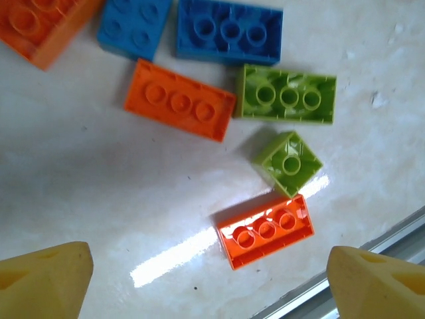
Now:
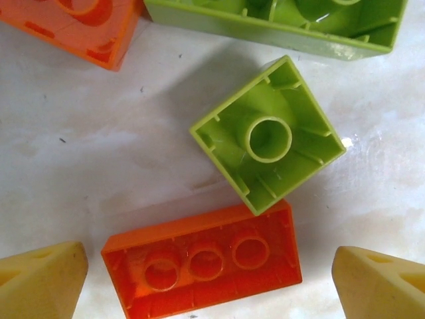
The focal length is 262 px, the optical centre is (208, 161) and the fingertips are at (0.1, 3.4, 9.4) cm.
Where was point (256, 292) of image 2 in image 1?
[293, 242]
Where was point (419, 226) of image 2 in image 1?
[365, 201]
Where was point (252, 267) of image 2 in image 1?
[289, 229]
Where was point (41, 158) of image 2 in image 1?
[178, 188]
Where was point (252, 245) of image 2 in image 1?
[288, 218]
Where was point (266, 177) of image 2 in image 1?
[291, 182]
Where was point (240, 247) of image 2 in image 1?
[282, 220]
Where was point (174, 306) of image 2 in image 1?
[254, 256]
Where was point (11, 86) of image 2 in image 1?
[166, 155]
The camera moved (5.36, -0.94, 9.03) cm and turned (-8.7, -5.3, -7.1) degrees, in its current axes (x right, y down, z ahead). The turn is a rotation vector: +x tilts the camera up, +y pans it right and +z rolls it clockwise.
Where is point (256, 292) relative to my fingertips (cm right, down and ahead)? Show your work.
Same point in image 1: (293, 242)
Lens distortion: small
Corrected for the turn = (293, 242) rotated by (8.7, 5.3, 7.1) degrees = (309, 213)
Parallax in y = 213 - 292 = -79 px
Pixels from centre = 213 - 161 = 52 px
Depth = (focal length × move down - pixels from centre × move ahead) / parallax = (262 × (-0.94) - 52 × 9.03) / (-79) = (-246.28 - 469.56) / (-79) = -715.84 / (-79) = 9.1 cm
Right of the camera = (x - centre x) × depth / focal length = (256 - 208) × 9.1 / 262 = 1.7 cm
Down from the camera = (y - centre y) × depth / focal length = (292 - 161) × 9.1 / 262 = 4.5 cm
Offset = (right, down, depth) - fingertips = (1.7, 4.5, 9.1) - (0.1, 3.4, 9.4) = (1.6, 1.1, -0.3) cm
Between the fingers? yes
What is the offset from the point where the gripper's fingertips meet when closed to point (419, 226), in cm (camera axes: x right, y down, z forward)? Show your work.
Same point in image 1: (365, 201)
Lens distortion: small
Corrected for the turn = (365, 201) rotated by (8.7, 5.3, 7.1) degrees = (393, 184)
Parallax in y = 184 - 226 = -42 px
Pixels from centre = 184 - 161 = 23 px
Depth = (focal length × move down - pixels from centre × move ahead) / parallax = (262 × (-0.94) - 23 × 9.03) / (-42) = (-246.28 - 207.69) / (-42) = -453.97 / (-42) = 10.8 cm
Right of the camera = (x - centre x) × depth / focal length = (419 - 208) × 10.8 / 262 = 8.7 cm
Down from the camera = (y - centre y) × depth / focal length = (226 - 161) × 10.8 / 262 = 2.7 cm
Offset = (right, down, depth) - fingertips = (8.7, 2.7, 10.8) - (0.1, 3.4, 9.4) = (8.6, -0.7, 1.4) cm
Between the fingers? no
